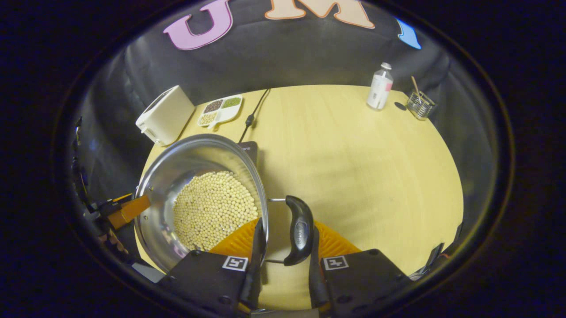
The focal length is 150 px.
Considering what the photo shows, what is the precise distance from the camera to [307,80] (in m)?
0.45

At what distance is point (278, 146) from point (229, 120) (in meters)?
0.21

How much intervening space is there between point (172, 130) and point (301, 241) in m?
0.51

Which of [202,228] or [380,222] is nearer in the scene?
[202,228]

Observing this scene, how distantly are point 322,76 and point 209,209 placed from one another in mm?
582

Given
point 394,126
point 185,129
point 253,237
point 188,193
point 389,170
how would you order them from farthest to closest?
point 185,129 > point 394,126 > point 389,170 > point 188,193 > point 253,237

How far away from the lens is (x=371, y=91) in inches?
12.91

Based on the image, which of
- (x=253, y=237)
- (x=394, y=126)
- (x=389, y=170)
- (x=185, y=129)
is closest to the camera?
(x=253, y=237)

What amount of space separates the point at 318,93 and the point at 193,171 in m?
0.47

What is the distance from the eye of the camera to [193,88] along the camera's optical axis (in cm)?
41.4

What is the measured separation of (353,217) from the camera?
0.773 feet

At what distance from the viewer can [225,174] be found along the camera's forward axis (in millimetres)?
220

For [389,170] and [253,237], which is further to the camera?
[389,170]

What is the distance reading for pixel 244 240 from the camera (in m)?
0.09

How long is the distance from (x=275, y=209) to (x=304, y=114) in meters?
0.30

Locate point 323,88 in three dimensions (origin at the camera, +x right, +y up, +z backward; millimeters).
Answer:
(151, 318, -457)

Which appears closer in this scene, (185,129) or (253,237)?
(253,237)

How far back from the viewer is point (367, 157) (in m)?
0.30

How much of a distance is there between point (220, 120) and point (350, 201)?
0.43 metres

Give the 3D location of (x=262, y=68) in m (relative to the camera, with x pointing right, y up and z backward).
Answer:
(-0.076, 0.381, -0.394)

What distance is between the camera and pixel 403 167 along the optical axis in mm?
263

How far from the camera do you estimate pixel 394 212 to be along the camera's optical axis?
217 millimetres

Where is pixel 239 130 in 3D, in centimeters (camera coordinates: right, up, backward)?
(-12.7, 10.5, -38.5)
